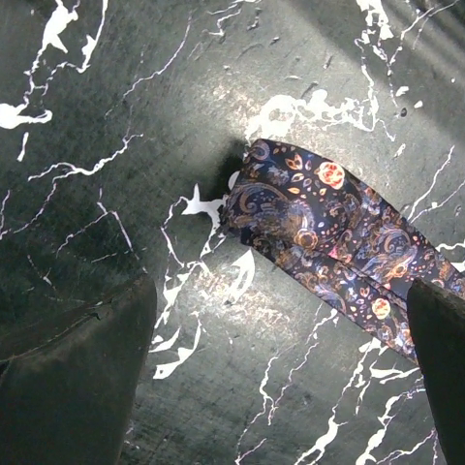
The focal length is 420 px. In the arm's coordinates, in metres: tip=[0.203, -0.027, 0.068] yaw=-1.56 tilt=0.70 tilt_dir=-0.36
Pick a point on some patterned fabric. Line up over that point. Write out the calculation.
Patterned fabric: at (304, 212)
Spot straight below the gripper: (251, 251)
Gap right in the picture ≈ 0.017 m
Gap up in the picture ≈ 0.022 m
Picture right, in the arm's axes = (cos(yaw), sin(yaw)) = (cos(-1.56), sin(-1.56)) = (0.011, -1.000)
Picture up, in the arm's axes = (-sin(yaw), cos(yaw)) = (1.000, 0.011)
Move = gap right · picture right + gap up · picture up = 0.017 · (0.011, -1.000) + 0.022 · (1.000, 0.011) = (0.022, -0.017) m
Goal = tip + move = (0.203, -0.027) + (0.022, -0.017) = (0.225, -0.044) m
Length of the move = √(0.022² + (-0.017)²) = 0.028 m
Lined up before moving (within 0.02 m)? 0.028 ≥ 0.02, so no
